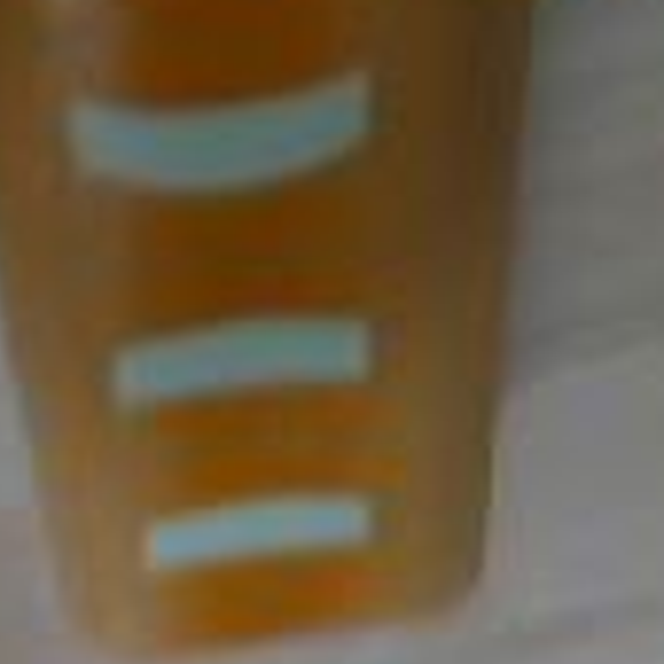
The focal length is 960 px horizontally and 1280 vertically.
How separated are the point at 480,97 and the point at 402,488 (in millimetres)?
27

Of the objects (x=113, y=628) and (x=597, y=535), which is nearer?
(x=113, y=628)

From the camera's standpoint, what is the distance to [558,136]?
0.343 ft

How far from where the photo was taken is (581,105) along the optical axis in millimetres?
103

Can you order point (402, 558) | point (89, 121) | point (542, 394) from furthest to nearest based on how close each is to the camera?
point (542, 394) > point (402, 558) > point (89, 121)

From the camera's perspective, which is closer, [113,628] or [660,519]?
[113,628]

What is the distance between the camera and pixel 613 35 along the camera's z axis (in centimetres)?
10.0

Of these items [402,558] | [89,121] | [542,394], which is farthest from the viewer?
[542,394]

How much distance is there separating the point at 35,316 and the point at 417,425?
0.03 meters

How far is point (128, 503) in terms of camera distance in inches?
3.30

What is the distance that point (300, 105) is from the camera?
0.231 feet

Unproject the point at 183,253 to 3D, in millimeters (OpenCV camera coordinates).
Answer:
(-11, -4, 73)

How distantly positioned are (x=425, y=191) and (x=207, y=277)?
1.9 centimetres

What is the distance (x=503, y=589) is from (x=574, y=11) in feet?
0.21

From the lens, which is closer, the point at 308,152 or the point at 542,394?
the point at 308,152

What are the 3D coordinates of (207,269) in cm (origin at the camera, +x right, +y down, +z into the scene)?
(-1.0, -0.4, 7.4)

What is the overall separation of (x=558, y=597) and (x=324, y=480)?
2.65 inches

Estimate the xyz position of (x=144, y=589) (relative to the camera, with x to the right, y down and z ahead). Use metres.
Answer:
(-0.017, 0.018, 0.088)

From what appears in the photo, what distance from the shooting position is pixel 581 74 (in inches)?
3.99

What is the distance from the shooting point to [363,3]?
0.07m

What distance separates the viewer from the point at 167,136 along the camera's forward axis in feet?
0.23

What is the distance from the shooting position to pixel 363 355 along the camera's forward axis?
8.1 cm

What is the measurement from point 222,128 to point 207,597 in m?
0.03
